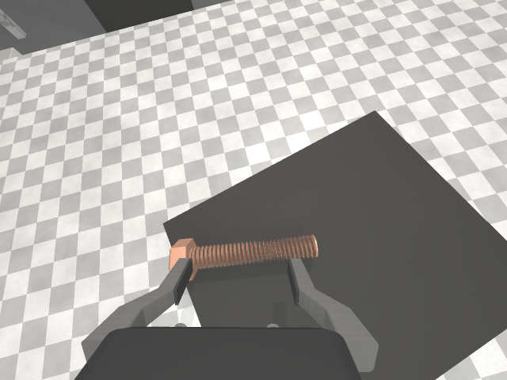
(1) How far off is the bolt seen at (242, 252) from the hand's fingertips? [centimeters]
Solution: ~2.9 cm.
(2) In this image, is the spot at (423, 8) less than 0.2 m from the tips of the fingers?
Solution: No.
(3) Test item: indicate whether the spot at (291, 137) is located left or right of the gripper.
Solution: Right.
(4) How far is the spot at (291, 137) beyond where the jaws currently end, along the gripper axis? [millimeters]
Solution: ~120 mm.
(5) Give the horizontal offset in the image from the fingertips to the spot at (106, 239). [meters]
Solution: Left by 0.144 m.
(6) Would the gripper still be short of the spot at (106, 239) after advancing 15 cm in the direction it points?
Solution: No.
